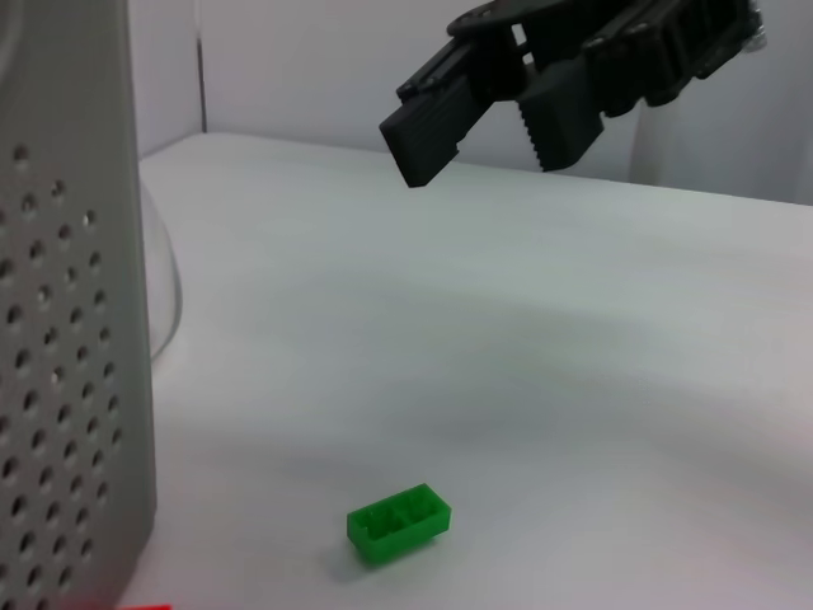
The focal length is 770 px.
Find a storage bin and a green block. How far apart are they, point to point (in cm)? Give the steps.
Storage bin: at (64, 331), depth ≈ 17.4 cm
Green block: at (400, 521), depth ≈ 25.2 cm
Gap across the image ≈ 9.9 cm
Depth gap = 25.2 − 17.4 = 7.8 cm
Straight-line distance = √(gap across the image² + depth gap²) = √(9.9² + 7.8²) = 12.6 cm
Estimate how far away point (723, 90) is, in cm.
65.2
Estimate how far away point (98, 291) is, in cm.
18.6
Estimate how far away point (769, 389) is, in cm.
36.1
